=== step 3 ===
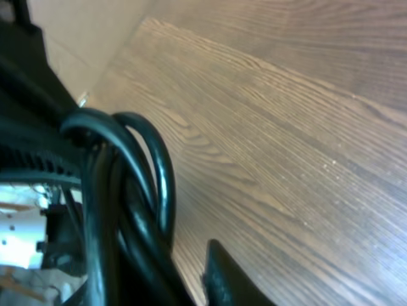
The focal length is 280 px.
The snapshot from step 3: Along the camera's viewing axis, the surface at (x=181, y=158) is 48.9 centimeters out.
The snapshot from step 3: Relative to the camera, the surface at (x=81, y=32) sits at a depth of 74.5 centimeters.
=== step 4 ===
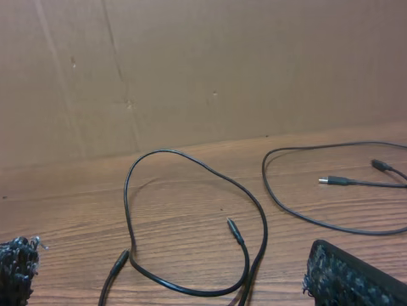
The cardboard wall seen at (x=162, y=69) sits 57.1 centimeters from the camera.
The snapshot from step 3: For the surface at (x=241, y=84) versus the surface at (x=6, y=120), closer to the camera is the surface at (x=6, y=120).
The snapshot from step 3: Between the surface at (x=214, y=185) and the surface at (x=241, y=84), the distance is 17.9 centimeters.
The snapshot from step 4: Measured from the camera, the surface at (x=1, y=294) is 7.2 centimeters away.
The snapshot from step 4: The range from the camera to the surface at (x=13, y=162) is 66.6 centimeters.
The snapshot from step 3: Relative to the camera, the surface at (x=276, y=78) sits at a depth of 43.8 centimeters.
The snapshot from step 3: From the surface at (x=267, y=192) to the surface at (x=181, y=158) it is 17.3 centimeters.
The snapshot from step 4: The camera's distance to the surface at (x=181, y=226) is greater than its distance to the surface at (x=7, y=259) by 32.1 centimeters.
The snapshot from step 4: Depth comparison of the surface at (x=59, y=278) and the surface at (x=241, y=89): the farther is the surface at (x=241, y=89).
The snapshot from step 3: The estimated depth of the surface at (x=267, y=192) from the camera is 37.4 centimeters.
